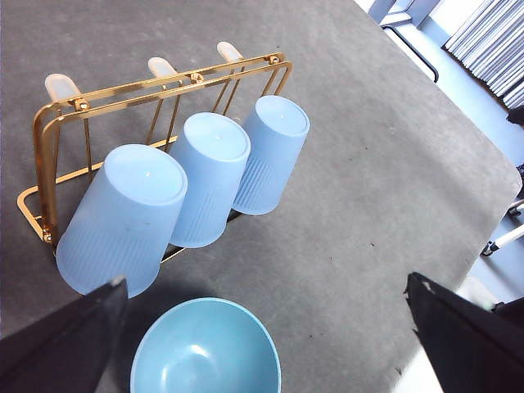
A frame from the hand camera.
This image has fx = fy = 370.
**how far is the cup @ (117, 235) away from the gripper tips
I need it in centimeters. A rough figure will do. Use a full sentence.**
From the end effector fingertips to the cup @ (117, 235) it is 17 centimeters.

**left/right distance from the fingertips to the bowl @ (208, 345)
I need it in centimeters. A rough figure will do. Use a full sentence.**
For the fingers to line up with the bowl @ (208, 345), the hand should shift 6 centimeters to the left.

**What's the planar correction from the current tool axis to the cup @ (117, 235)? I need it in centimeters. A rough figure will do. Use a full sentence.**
It's 10 centimeters to the left and 4 centimeters down in the gripper's frame.

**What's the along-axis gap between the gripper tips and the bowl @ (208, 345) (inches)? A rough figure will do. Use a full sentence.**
The fingertips would draw level with the bowl @ (208, 345) after a forward move of 7 inches.

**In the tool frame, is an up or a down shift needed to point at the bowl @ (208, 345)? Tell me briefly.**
The gripper should go down.

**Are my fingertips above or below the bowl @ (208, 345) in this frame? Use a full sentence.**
The fingertips appear above the bowl @ (208, 345) in the frame.

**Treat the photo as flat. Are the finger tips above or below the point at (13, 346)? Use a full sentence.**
The finger tips appear above the point at (13, 346) in the photo.

